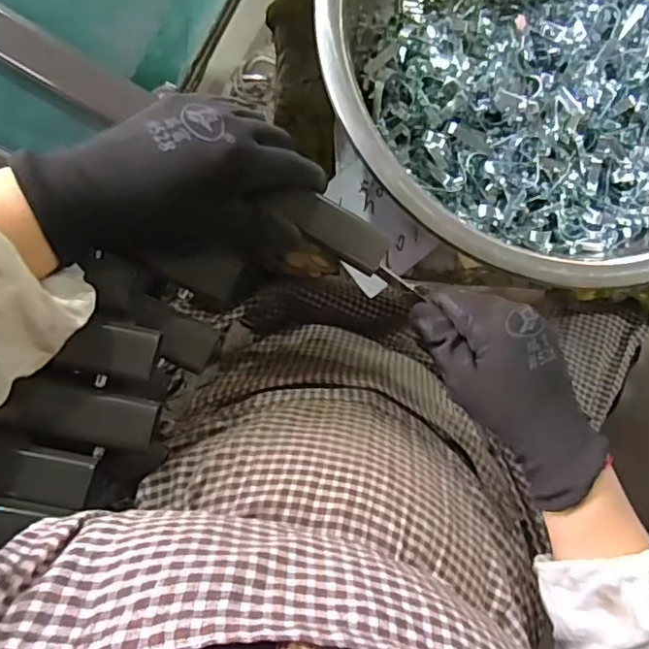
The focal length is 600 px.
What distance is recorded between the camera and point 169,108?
1.121 feet

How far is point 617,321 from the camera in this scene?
593mm

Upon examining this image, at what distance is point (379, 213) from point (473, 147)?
9.5 centimetres

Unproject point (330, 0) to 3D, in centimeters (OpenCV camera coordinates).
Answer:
(0.6, -22.9, 41.7)

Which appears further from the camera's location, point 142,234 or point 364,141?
point 364,141

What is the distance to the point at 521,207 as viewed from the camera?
0.467 metres

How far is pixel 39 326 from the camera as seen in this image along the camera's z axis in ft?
0.970

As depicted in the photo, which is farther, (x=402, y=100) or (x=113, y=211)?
(x=402, y=100)

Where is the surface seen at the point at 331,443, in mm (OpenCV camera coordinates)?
(6, 71, 358)

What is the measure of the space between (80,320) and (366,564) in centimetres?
18.2

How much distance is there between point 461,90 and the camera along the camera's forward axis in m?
0.466

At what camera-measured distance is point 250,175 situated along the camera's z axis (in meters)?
0.336

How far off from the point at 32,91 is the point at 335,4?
20.7 centimetres

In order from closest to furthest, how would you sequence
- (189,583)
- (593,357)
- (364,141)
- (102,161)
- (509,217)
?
1. (189,583)
2. (102,161)
3. (364,141)
4. (509,217)
5. (593,357)

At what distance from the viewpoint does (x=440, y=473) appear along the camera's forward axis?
381mm

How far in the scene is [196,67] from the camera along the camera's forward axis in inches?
15.43

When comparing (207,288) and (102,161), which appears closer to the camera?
(102,161)

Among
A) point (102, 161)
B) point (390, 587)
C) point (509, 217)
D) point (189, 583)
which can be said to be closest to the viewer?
point (189, 583)

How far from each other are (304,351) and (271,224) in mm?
172

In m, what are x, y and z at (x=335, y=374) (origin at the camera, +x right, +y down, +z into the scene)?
(0.010, 0.038, 0.464)

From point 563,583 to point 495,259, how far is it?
20.9cm

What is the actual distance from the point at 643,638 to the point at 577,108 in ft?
1.262

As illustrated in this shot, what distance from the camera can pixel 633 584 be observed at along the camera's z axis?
0.317 metres
